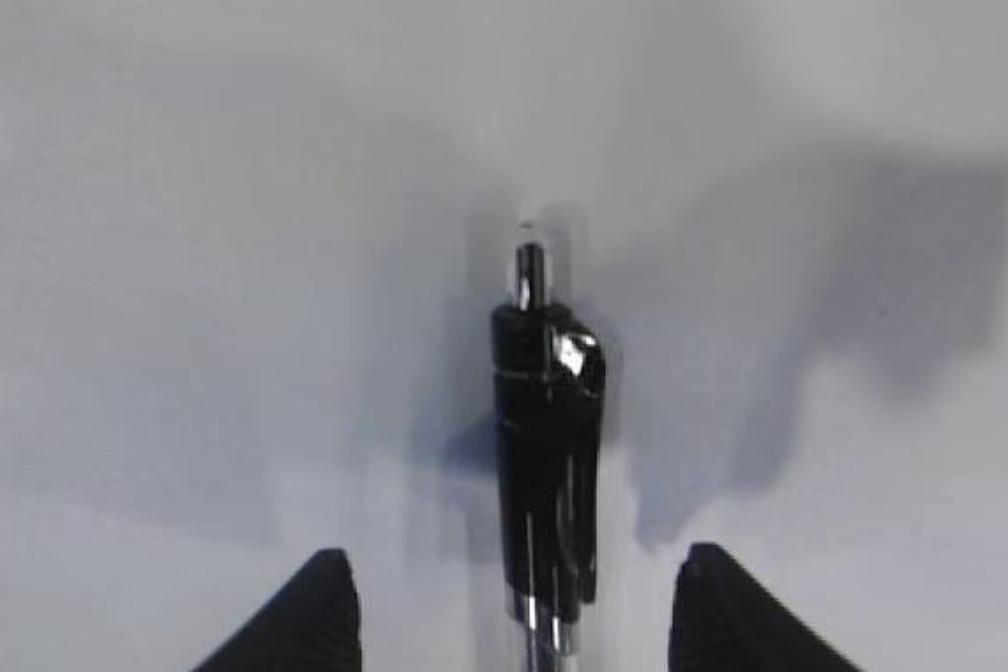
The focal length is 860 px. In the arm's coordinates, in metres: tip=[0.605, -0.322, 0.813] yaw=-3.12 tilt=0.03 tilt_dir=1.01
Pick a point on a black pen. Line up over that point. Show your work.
Black pen: at (548, 530)
Spot straight below the gripper: (510, 544)
Offset right in the image ~ 0.006 m
Offset up in the image ~ 0.002 m
Image right, in the arm's axes = (cos(yaw), sin(yaw)) = (cos(-3.12), sin(-3.12)) = (-1.000, -0.022)
Image up, in the arm's axes = (-sin(yaw), cos(yaw)) = (0.022, -1.000)
Move = offset right * image right + offset up * image up = 0.006 * (-1.000, -0.022) + 0.002 * (0.022, -1.000) = (-0.006, -0.002) m
Target = tip + move = (0.605, -0.322) + (-0.006, -0.002) = (0.599, -0.324) m
Distance to move = sqrt((-0.006)**2 + (-0.002)**2) = 0.006 m
Lined up before the move (within 0.02 m)? 0.006 < 0.02, so yes
